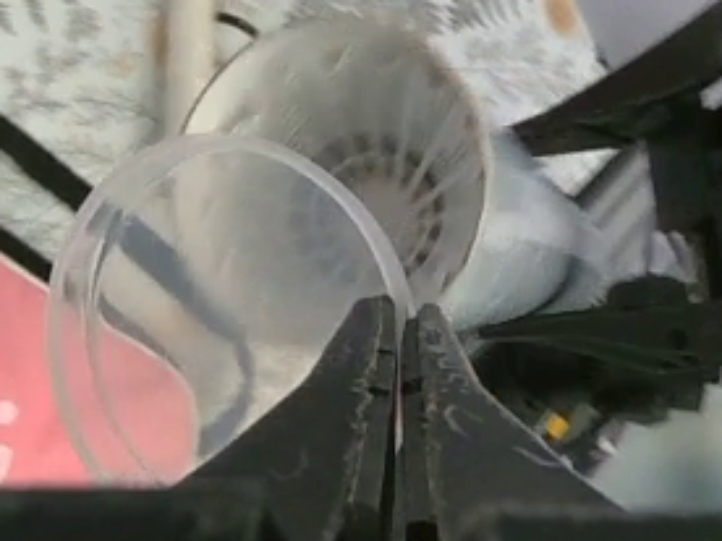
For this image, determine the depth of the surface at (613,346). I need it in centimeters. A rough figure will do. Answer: Around 35 cm.
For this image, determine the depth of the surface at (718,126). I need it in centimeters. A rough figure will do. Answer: Around 35 cm.
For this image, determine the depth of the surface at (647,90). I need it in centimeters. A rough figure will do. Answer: Around 34 cm.
